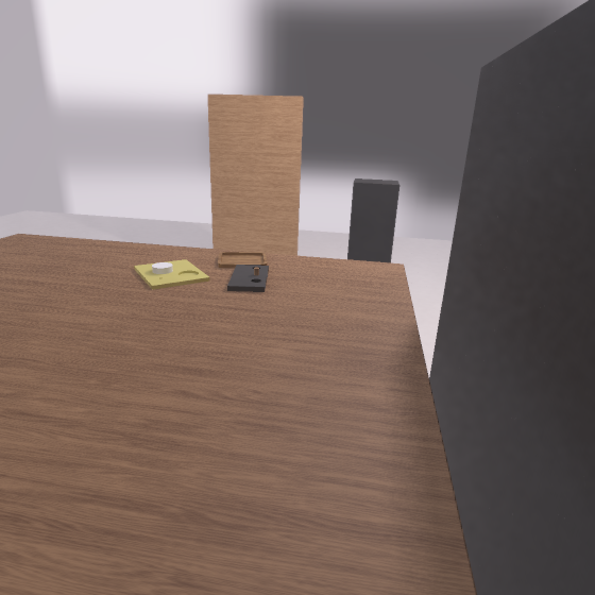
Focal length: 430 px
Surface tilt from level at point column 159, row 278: 2°
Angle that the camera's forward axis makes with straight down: 69°
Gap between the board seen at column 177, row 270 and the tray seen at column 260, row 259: 6 centimeters
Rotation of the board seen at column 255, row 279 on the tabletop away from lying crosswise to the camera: 90°
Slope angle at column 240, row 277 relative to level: 0°
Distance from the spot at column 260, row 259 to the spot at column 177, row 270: 24 centimeters
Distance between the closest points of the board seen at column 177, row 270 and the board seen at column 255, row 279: 5 centimeters
